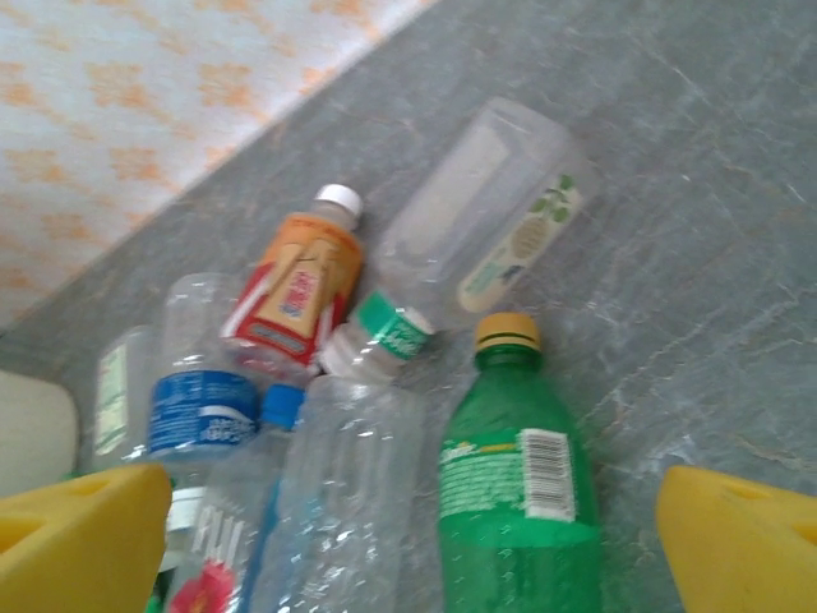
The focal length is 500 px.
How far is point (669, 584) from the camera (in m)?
0.185
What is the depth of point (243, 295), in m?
0.286
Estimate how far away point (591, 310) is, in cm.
23.8
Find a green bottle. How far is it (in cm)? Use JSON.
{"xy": [520, 533], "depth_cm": 16.5}
